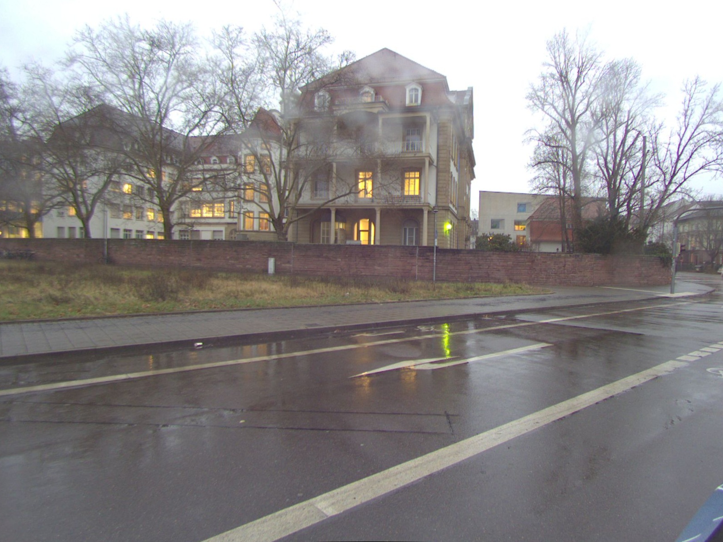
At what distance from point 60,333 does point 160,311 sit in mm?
2589

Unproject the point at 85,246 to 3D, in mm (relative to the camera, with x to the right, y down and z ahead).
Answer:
(-25299, -2145, 41703)

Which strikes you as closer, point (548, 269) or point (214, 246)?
point (548, 269)

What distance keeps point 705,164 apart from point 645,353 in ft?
104

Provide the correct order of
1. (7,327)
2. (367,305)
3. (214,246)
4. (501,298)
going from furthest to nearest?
(214,246) → (501,298) → (367,305) → (7,327)

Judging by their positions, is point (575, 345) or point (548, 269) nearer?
point (575, 345)

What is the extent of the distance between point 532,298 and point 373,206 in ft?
81.8

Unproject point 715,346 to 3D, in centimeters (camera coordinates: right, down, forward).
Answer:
(703, 143, 874)

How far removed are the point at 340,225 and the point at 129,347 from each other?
1412 inches

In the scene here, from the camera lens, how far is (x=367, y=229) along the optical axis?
4519 centimetres

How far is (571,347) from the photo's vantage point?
27.6 feet

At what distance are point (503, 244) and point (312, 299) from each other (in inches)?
782

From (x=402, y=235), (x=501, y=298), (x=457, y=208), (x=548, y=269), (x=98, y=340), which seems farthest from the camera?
(x=457, y=208)

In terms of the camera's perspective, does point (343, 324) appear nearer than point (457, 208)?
Yes

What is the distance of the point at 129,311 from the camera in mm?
10433

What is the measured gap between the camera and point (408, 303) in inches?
588

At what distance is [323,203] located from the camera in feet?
140

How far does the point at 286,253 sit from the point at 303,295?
739 inches

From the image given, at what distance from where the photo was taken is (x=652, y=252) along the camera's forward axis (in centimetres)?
3517

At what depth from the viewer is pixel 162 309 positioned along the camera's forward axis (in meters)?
11.0

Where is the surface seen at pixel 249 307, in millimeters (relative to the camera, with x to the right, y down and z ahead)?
(-2989, 926, 12042)

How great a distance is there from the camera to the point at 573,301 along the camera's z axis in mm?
18213

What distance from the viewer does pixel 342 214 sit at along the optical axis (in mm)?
45251
